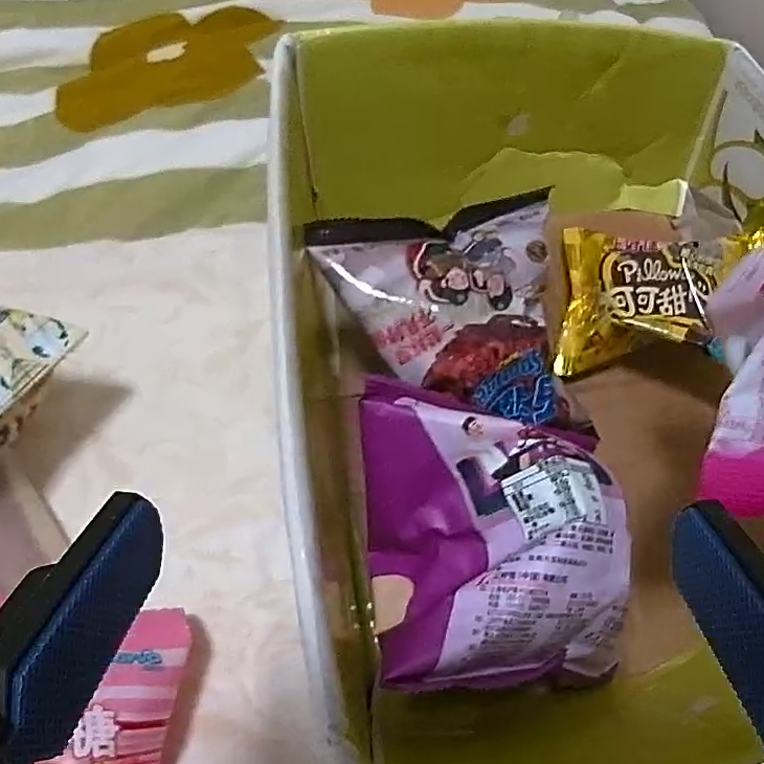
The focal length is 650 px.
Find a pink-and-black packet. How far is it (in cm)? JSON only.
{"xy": [441, 299], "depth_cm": 25.0}
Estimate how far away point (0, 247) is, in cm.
54.4
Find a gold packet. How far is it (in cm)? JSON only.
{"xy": [639, 299], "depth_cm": 29.5}
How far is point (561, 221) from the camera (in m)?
0.310
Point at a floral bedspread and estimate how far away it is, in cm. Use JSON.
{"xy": [2, 27], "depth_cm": 69.1}
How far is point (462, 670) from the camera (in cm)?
17.5
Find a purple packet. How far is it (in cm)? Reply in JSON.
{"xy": [502, 551], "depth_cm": 18.9}
